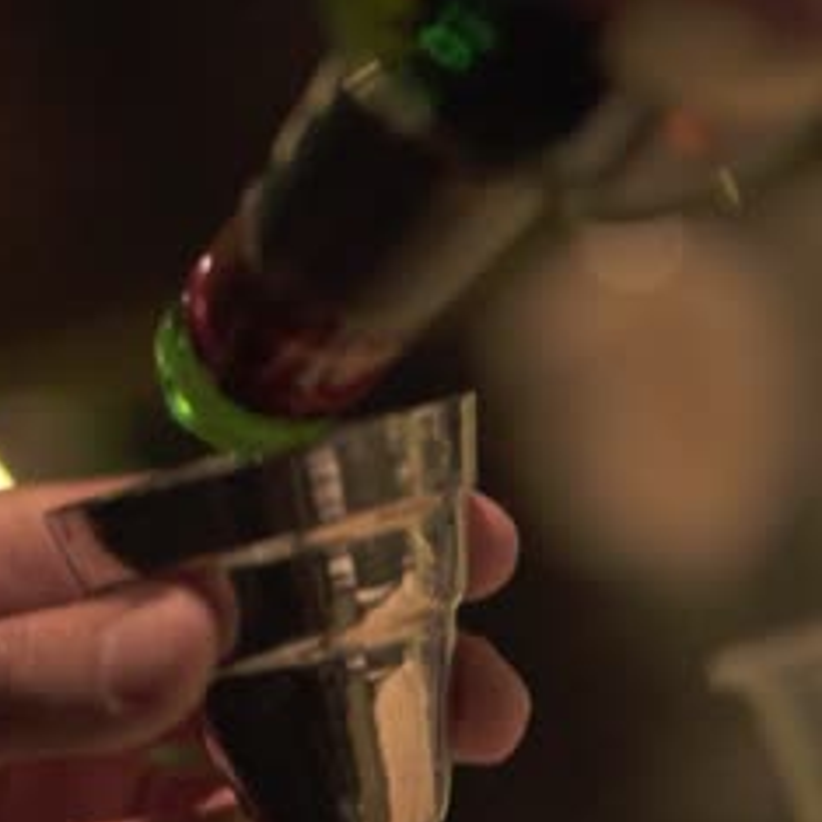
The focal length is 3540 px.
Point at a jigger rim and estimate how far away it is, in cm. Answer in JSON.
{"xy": [271, 494], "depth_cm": 39.2}
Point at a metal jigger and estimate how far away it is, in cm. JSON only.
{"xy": [348, 750], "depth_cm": 41.1}
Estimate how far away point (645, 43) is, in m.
0.334
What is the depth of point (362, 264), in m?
0.376
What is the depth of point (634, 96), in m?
0.343
